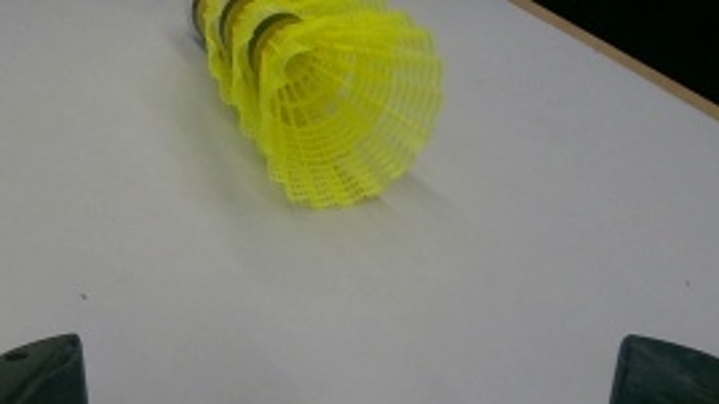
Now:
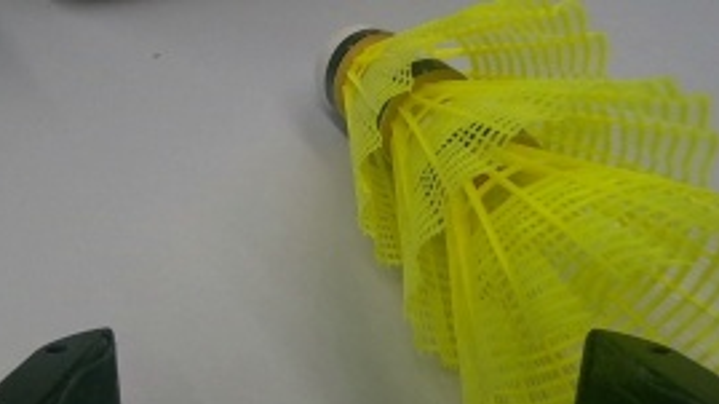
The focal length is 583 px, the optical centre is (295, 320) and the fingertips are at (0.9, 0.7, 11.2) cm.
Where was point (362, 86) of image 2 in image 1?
[213, 4]
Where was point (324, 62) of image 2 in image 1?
[190, 2]
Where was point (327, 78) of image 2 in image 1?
[194, 9]
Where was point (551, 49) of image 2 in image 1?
out of view
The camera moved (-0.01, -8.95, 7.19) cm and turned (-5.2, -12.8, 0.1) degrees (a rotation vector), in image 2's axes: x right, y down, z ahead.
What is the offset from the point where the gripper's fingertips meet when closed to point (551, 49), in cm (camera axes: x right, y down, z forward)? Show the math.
In image 1: out of view, so can't triangulate
Depth ≈ 11.9 cm
Right of the camera = (x − centre x) × depth / focal length = (551 − 295) × 11.9 / 583 = 5.2 cm
Down from the camera = (y − centre y) × depth / focal length = (49 − 320) × 11.9 / 583 = -5.5 cm
From the fingertips = (right, down, depth) − fingertips = (5.2, -5.5, 11.9) − (0.9, 0.7, 11.2) = (4.3, -6.2, 0.7) cm
Between the fingers? no
